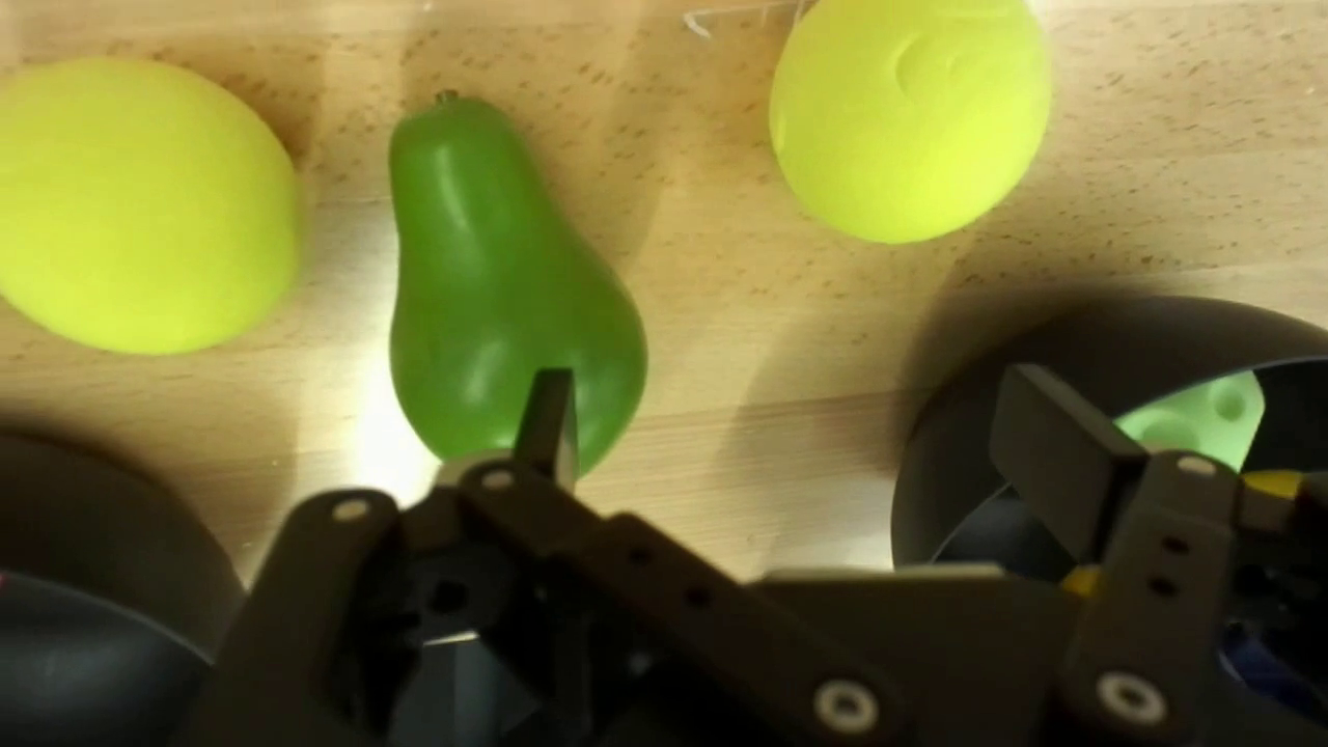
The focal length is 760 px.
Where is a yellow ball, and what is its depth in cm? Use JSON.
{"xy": [145, 208], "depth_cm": 14.6}
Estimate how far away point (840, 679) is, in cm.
7.0
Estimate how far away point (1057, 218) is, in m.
0.229
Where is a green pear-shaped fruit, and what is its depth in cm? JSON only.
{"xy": [488, 281], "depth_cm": 16.2}
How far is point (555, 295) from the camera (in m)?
0.167
